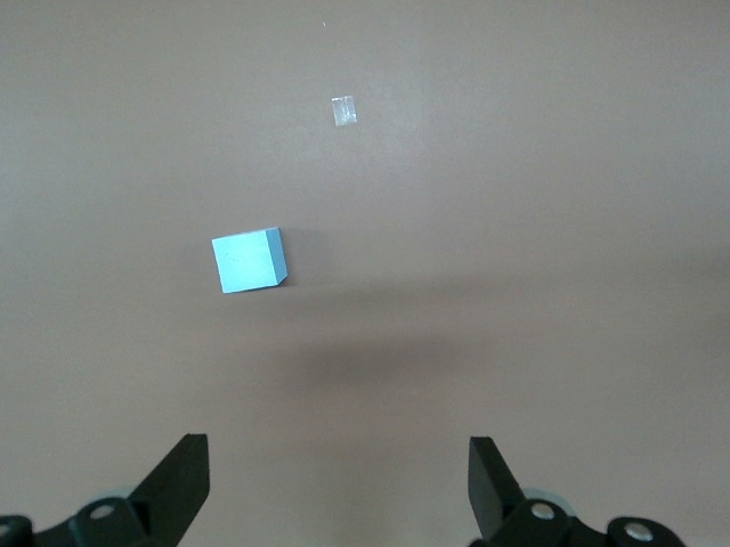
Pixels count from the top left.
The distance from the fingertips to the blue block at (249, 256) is 335 mm.
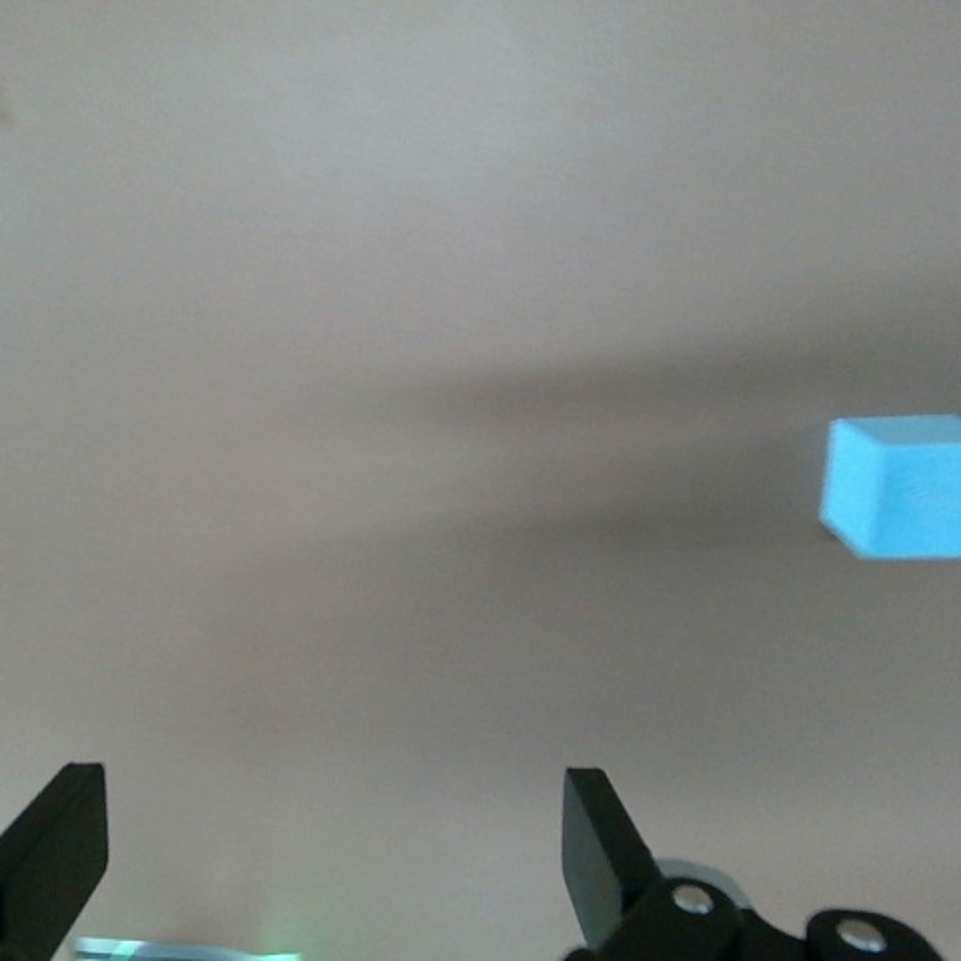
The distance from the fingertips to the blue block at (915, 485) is 359 mm.
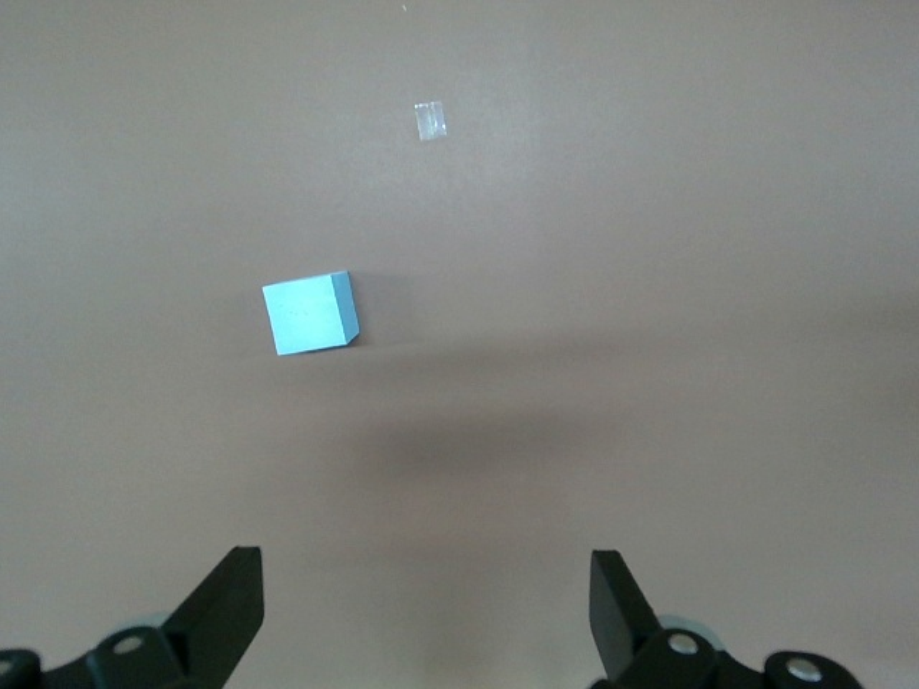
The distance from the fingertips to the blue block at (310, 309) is 332 mm.
